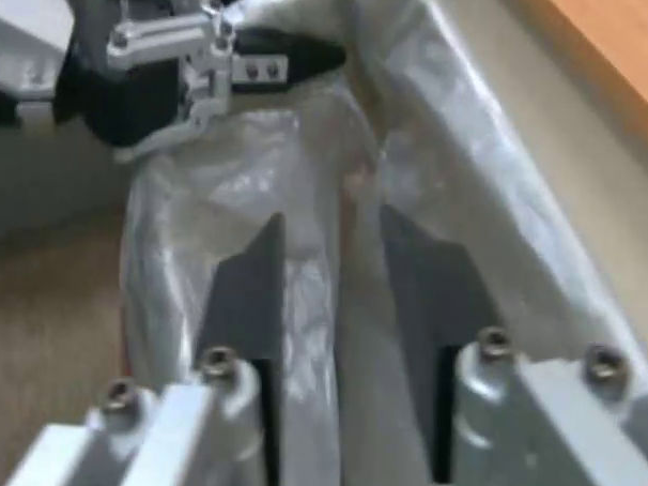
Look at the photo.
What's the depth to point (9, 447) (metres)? About 0.538 metres
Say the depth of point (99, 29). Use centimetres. About 21.3 centimetres
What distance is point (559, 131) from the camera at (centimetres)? About 36.6 centimetres
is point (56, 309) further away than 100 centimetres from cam No
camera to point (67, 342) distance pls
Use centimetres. About 61.0 centimetres
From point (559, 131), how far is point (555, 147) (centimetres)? About 0.9 centimetres
